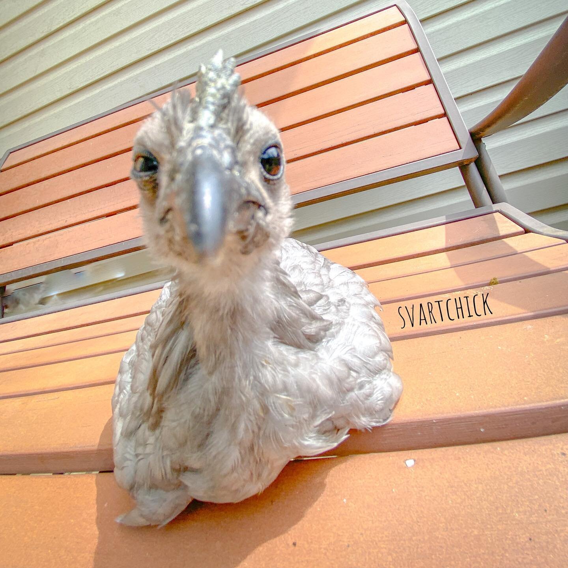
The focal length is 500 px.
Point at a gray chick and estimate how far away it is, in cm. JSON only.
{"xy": [235, 318], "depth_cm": 19.4}
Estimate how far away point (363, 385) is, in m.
0.230
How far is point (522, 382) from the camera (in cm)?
23.3
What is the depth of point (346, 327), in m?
0.247
